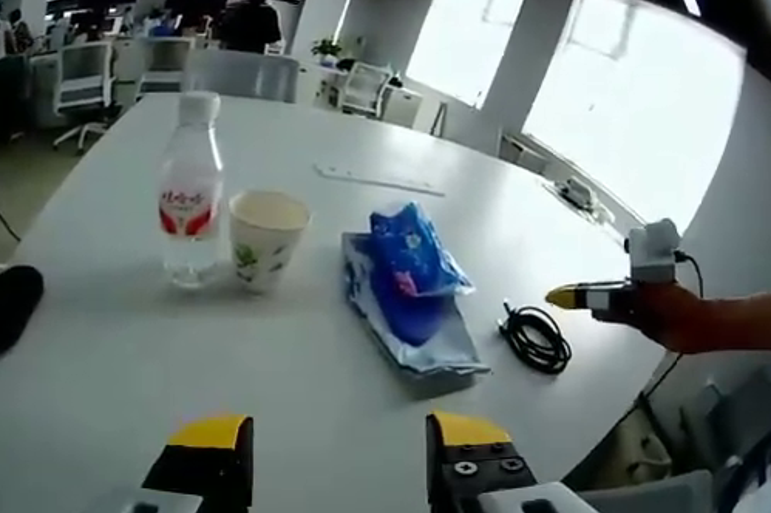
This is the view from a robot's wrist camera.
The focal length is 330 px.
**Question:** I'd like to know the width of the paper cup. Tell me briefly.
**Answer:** The paper cup: about 5.9 cm.

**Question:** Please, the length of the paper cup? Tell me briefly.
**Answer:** 9.7 cm.

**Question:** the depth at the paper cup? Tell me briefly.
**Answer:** 26.3 cm, roughly.

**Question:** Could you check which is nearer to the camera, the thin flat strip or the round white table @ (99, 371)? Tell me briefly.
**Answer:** That would be the round white table.

